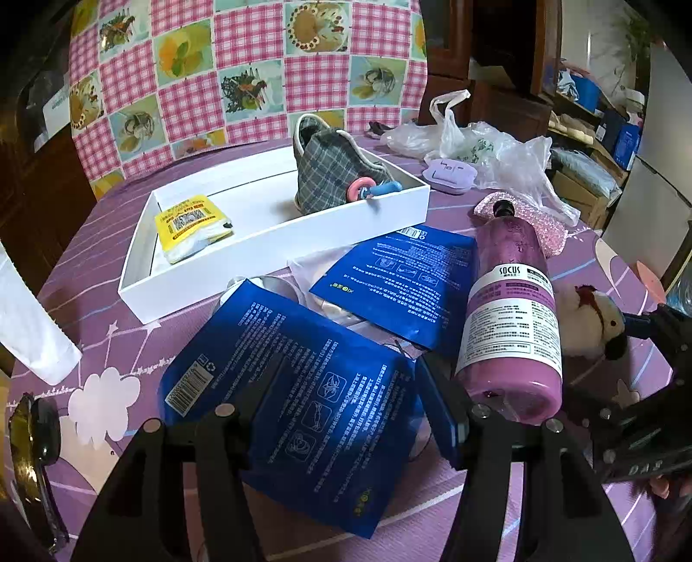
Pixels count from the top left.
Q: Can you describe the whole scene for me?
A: A cluttered table with a purple patterned cover holds blue packets, a bottle of purple liquid, a shallow white box with a few things in it, and some plastic bags. A chair draped in pink checked fabric stands behind it, with crowded shelves off to the right. Black gripper fingers reach in from the bottom of the view.
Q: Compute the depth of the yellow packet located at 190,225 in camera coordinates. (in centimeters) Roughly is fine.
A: 20
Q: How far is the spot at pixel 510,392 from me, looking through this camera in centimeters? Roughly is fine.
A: 9
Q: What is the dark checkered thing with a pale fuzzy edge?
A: It looks like a small plaid slipper or soft shoe.
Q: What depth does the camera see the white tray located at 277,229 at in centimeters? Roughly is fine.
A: 17
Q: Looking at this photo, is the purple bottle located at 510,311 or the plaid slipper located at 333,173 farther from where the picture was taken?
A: plaid slipper
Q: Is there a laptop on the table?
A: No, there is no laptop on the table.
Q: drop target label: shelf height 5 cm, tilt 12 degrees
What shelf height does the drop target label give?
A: 5 cm
